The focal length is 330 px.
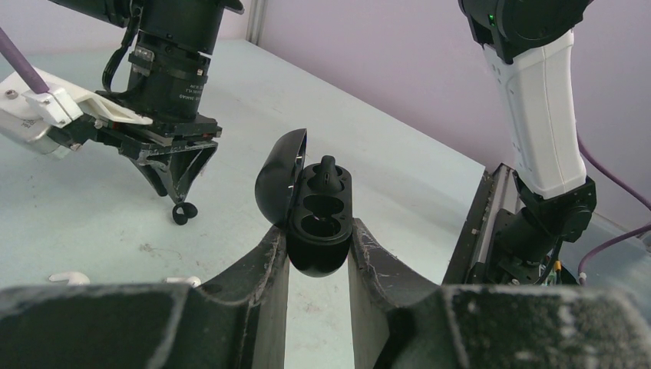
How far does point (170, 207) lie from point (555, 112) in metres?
0.41

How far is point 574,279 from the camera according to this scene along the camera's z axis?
0.48m

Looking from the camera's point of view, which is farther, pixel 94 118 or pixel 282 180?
pixel 94 118

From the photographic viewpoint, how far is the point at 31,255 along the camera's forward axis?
0.922 feet

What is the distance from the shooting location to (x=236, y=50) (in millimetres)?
813

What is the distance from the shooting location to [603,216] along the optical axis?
26.88 inches

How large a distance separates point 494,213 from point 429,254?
0.668 feet

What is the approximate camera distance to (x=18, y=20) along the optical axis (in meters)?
0.50

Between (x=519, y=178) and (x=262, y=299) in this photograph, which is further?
(x=519, y=178)

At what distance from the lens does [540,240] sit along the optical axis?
436mm

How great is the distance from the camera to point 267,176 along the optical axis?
120 mm

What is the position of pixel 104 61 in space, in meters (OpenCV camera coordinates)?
(-0.397, -0.221, 0.582)

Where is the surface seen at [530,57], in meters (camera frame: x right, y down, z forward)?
(0.174, -0.110, 0.281)

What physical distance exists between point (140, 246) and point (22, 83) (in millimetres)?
171

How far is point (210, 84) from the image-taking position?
24.80 inches

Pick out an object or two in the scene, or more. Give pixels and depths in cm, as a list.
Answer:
- black earbud (328, 169): 14.1 cm
- black charging case (316, 250): 11.5 cm

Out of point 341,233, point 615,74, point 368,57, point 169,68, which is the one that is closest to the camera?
point 341,233

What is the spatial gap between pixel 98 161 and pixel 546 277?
1.973 ft
